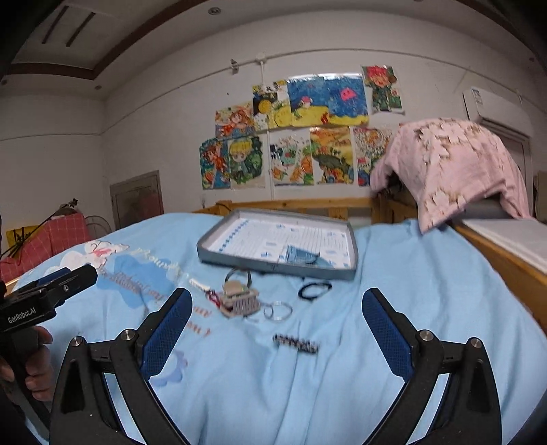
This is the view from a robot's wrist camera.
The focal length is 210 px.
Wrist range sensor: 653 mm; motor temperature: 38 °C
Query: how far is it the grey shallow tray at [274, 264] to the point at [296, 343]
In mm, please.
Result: 188 mm
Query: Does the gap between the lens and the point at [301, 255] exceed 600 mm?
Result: no
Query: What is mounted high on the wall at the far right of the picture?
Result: It looks like a white air conditioning unit.
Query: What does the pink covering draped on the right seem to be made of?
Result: Fabric
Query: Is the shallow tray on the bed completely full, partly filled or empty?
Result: Partly filled, mostly empty
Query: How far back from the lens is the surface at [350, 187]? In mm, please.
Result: 1223 mm
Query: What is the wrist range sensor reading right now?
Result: The wrist range sensor reads 653 mm.
